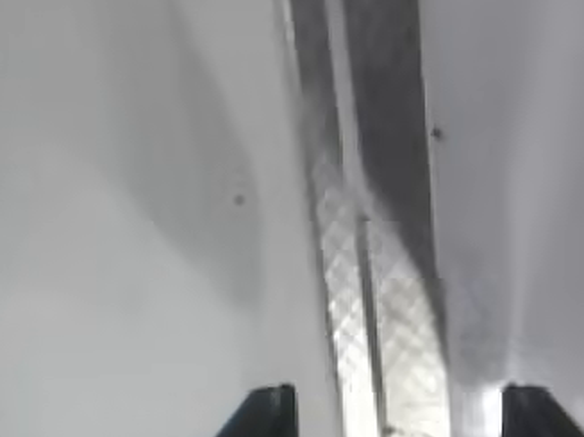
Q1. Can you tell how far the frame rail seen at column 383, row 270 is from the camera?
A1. It's roughly 13.3 centimetres from the lens.

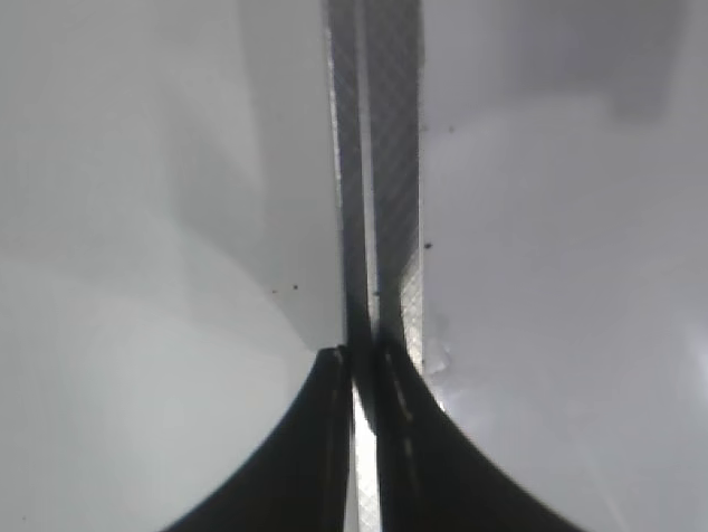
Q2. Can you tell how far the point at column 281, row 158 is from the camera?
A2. It's roughly 11.4 centimetres from the lens.

